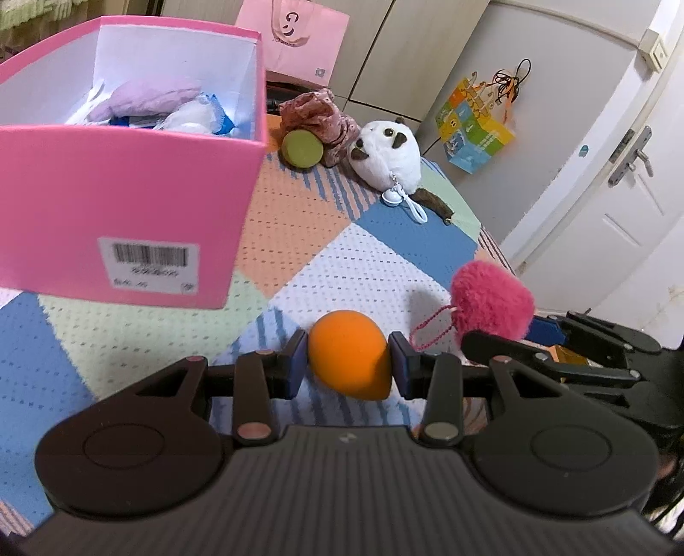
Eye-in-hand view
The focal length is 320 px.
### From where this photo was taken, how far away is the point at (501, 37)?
The depth is 81.3 centimetres.

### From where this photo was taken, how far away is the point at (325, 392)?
The depth is 16.7 centimetres.

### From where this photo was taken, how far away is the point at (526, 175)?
The depth is 75.2 centimetres.

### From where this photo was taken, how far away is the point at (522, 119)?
The depth is 75.6 centimetres.

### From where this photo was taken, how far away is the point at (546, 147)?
The depth is 68.7 centimetres.

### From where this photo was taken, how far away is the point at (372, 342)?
The depth is 13.9 centimetres.

